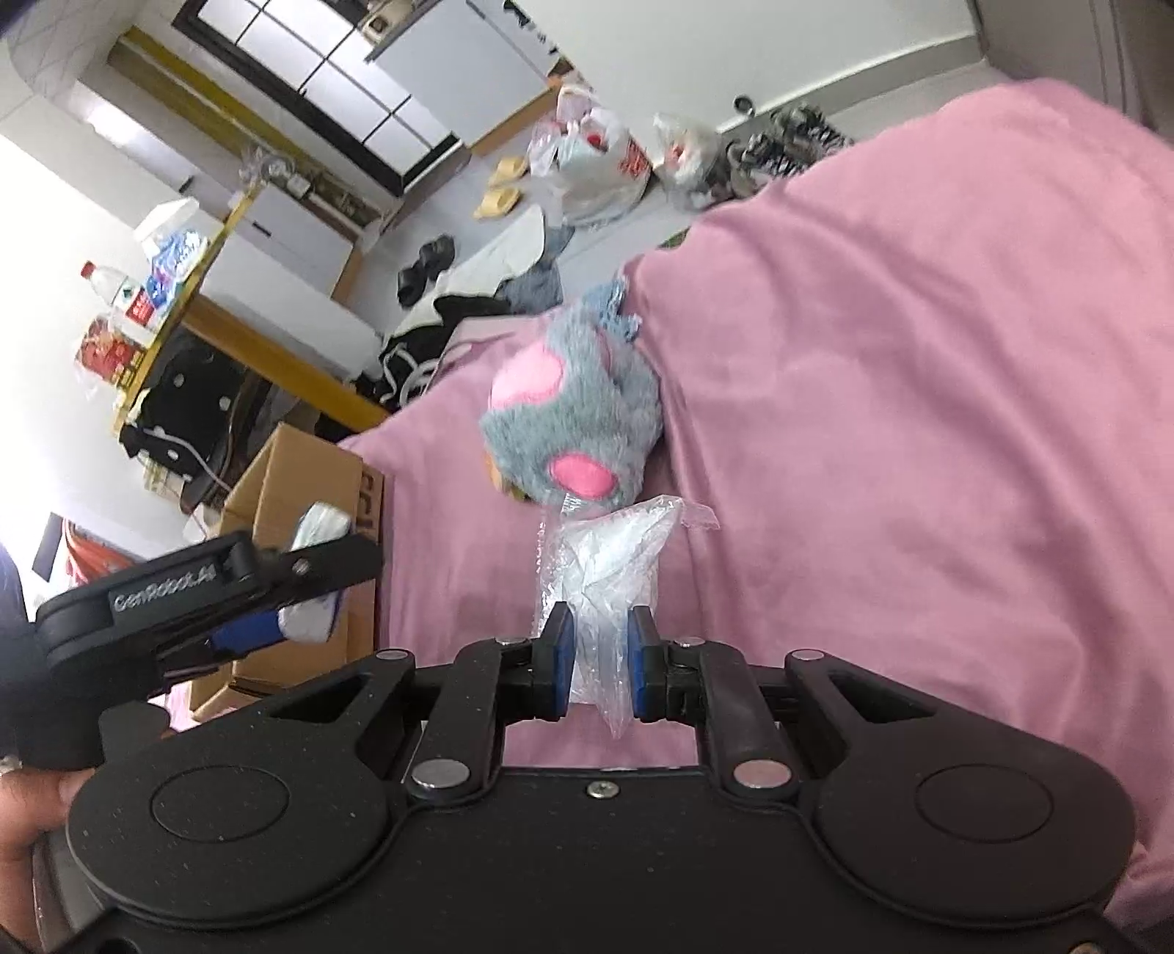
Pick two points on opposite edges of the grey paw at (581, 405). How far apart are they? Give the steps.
True size ≈ 8.5 cm
Endpoints: (483, 438), (658, 381)
Size in pixels = √((658 − 483)² + (438 − 381)²) = 184 px
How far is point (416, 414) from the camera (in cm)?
41.1
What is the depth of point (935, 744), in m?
0.056
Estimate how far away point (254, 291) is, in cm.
134.4
